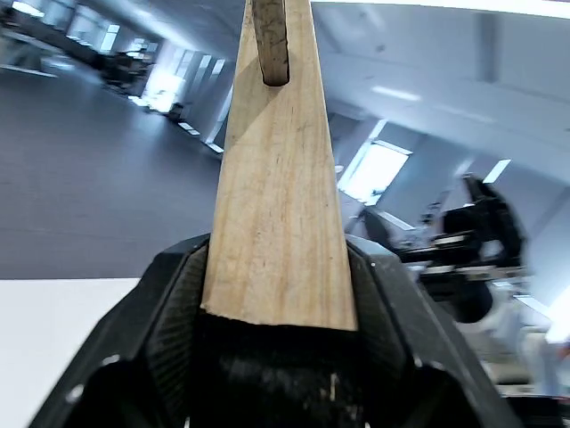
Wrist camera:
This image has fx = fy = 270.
Distance of the spot at (397, 278) from the lens? A rough figure will do.
=> approximately 7cm
Taking 3.2cm as the threshold, is the spot at (234, 297) beyond it from the camera?
=> yes
How far off is the spot at (292, 268) from whoever took this picture? A rough figure will do.
=> approximately 7cm
What depth does the camera see the spot at (206, 276) at? A rough figure will do.
=> approximately 7cm
What distance separates the spot at (270, 159) from the camera? A rough figure will do.
=> approximately 9cm
